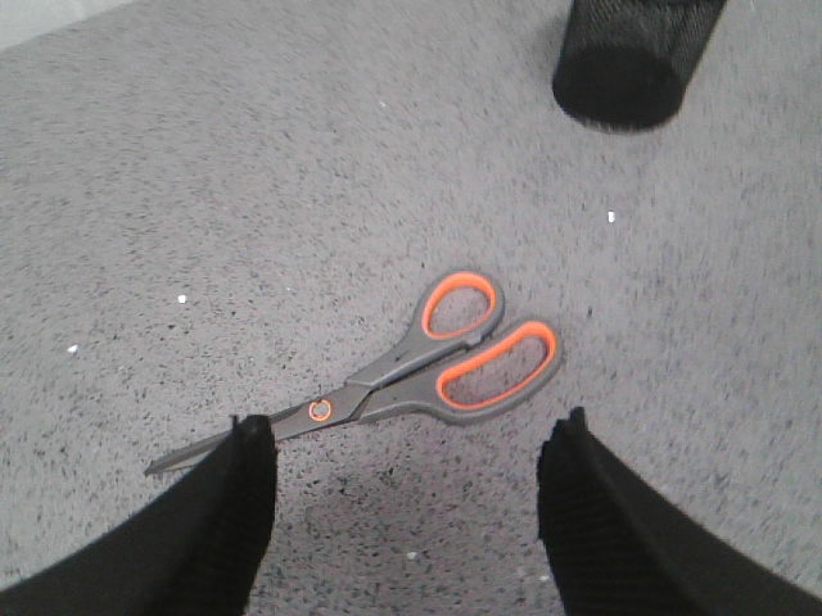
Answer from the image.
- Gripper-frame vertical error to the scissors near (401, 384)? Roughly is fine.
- down by 0.08 metres
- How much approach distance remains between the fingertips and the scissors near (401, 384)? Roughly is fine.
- 0.17 metres
